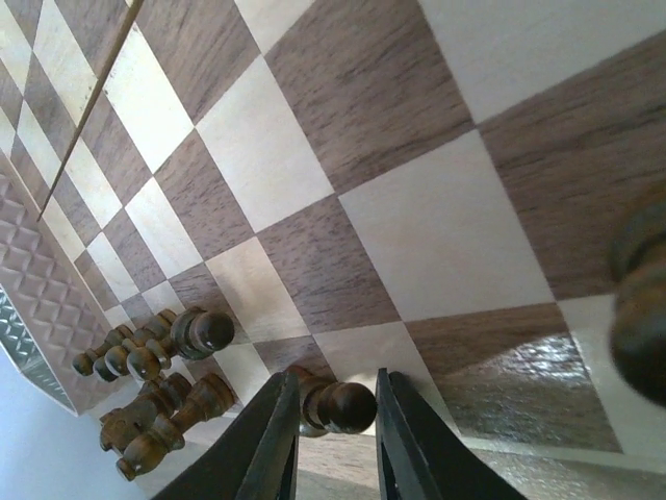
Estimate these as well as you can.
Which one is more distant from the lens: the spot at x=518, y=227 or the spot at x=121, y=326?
I think the spot at x=121, y=326.
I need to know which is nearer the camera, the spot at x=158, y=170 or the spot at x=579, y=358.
The spot at x=579, y=358 is closer.
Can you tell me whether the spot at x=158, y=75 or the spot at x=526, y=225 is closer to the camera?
The nearer one is the spot at x=526, y=225.
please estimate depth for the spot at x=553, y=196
5.7 cm from the camera.
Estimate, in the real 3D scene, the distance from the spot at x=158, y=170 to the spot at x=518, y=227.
Approximately 9.9 cm.
